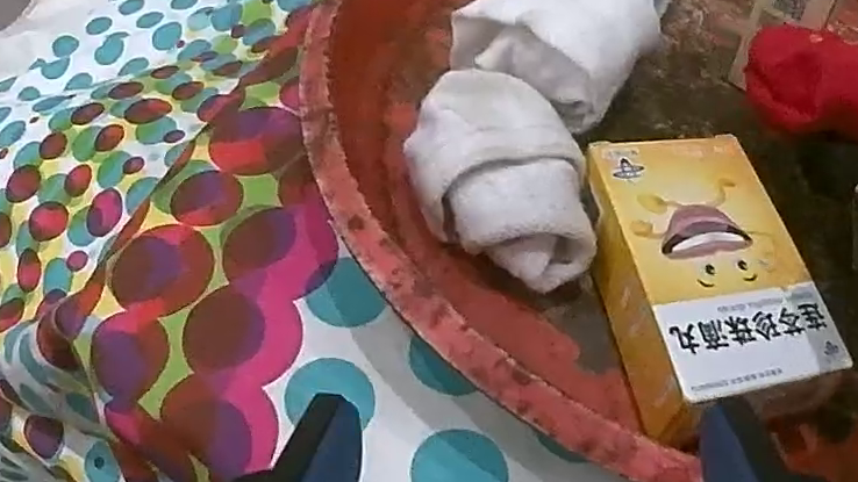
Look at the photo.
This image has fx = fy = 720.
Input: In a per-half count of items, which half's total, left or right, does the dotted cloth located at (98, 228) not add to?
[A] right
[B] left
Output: A
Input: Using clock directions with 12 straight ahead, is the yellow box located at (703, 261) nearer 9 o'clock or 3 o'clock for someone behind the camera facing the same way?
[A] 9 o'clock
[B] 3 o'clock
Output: B
